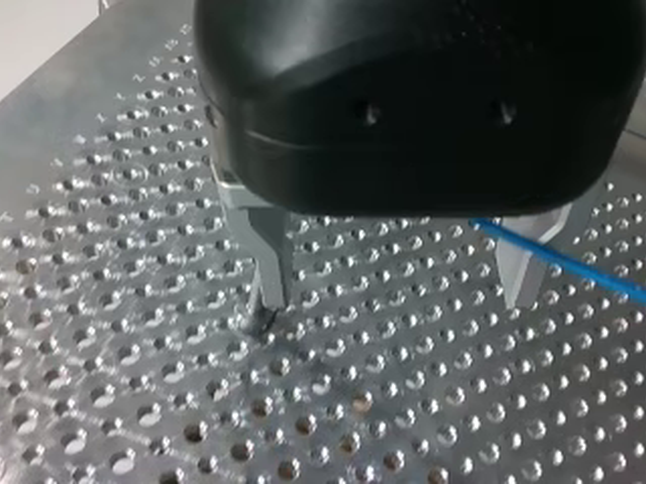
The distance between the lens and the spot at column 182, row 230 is 31.1 cm.
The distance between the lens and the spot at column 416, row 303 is 30.8 cm.
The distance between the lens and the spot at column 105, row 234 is 29.8 cm.
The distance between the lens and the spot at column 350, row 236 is 32.6 cm.
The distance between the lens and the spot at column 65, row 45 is 37.4 cm.
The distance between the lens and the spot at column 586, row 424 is 28.3 cm.
